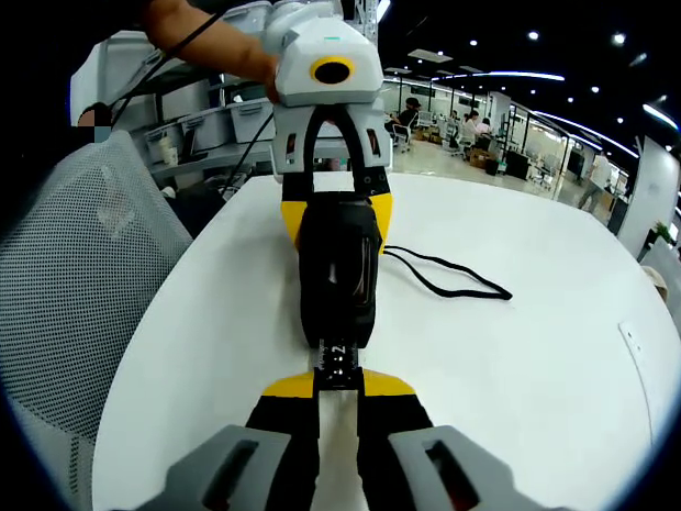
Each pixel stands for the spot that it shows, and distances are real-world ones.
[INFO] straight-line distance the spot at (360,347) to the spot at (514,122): 235 inches
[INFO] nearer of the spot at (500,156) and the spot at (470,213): The spot at (470,213)
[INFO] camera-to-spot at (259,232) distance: 11 inches
